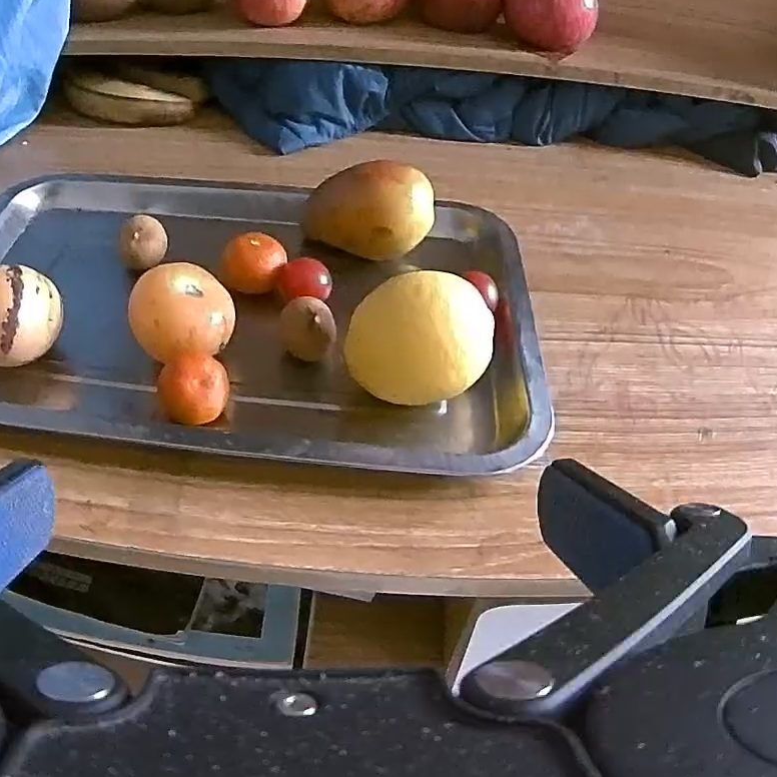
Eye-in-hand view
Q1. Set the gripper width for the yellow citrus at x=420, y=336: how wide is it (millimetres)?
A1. 64 millimetres.

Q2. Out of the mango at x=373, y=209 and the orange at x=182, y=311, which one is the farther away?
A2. The mango.

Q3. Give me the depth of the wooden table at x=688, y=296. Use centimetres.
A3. 38.9 centimetres.

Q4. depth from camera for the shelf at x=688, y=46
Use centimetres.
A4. 54.9 centimetres.

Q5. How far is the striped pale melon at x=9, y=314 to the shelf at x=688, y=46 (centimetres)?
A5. 55.9 centimetres.

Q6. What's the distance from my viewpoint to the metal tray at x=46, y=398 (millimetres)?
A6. 322 millimetres.

